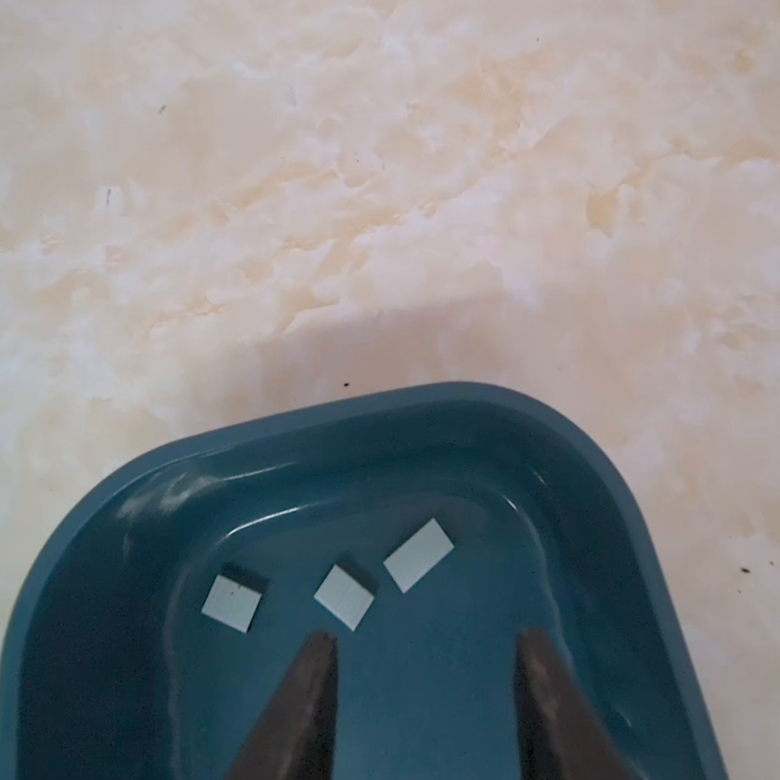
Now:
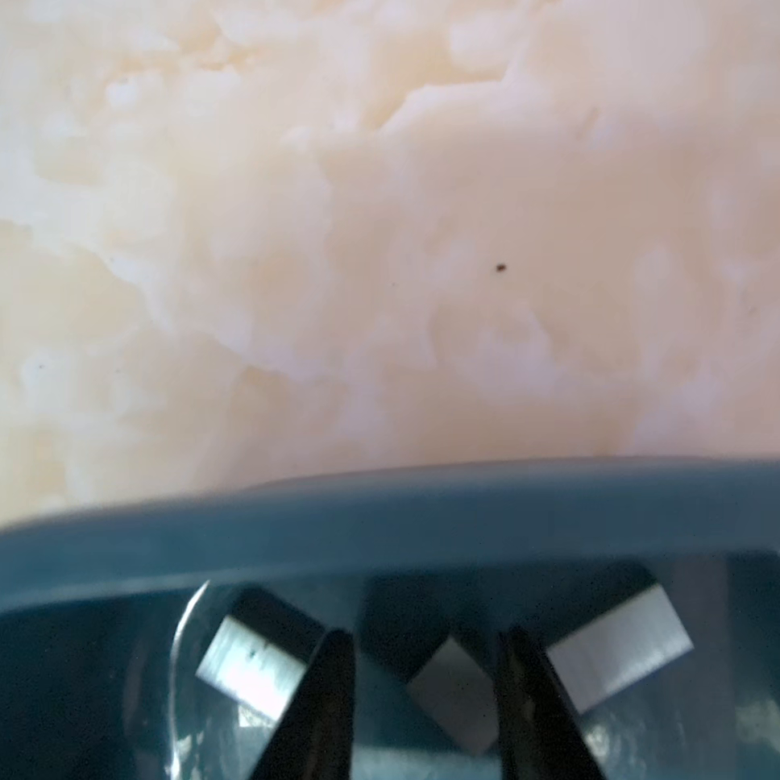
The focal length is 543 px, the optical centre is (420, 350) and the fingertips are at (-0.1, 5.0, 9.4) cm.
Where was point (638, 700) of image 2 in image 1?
[435, 582]
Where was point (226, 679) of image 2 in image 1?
[217, 611]
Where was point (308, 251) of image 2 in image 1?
[252, 390]
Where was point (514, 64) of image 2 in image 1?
[343, 296]
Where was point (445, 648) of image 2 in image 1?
[333, 570]
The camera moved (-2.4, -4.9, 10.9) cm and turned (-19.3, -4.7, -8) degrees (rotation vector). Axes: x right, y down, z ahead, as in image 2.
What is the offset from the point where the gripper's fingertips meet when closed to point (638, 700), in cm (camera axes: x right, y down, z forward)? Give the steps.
In image 1: (435, 582)
Lens distortion: small
Corrected for the turn = (435, 582) rotated by (19.3, 4.7, 8) degrees = (459, 390)
Parallax in y = 390 - 700 = -310 px
Pixels from centre = 390 - 350 = 40 px
Depth = (focal length * move down - pixels from centre * move ahead) / parallax = (543 * (-4.9) - 40 * 10.9) / (-310) = (-2660.7 - 436) / (-310) = -3096.7 / (-310) = 10.0 cm
Right of the camera: about 4.0 cm
Down from the camera: about 6.0 cm
Offset = (right, down, depth) - fingertips = (4.0, 6.0, 10.0) - (-0.1, 5.0, 9.4) = (4.1, 1.0, 0.6) cm
Between the fingers? maybe
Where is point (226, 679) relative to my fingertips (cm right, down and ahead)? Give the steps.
In image 1: (217, 611)
Lens distortion: small
Corrected for the turn = (217, 611) rotated by (19.3, 4.7, 8) degrees = (263, 384)
Parallax in y = 384 - 679 = -295 px
Pixels from centre = 384 - 350 = 34 px
Depth = (focal length * move down - pixels from centre * move ahead) / parallax = (543 * (-4.9) - 34 * 10.9) / (-295) = (-2660.7 - 370.6) / (-295) = -3031.3 / (-295) = 10.3 cm
Right of the camera: about -3.7 cm
Down from the camera: about 5.9 cm
Offset = (right, down, depth) - fingertips = (-3.7, 5.9, 10.3) - (-0.1, 5.0, 9.4) = (-3.6, 0.9, 0.9) cm
Between the fingers? maybe
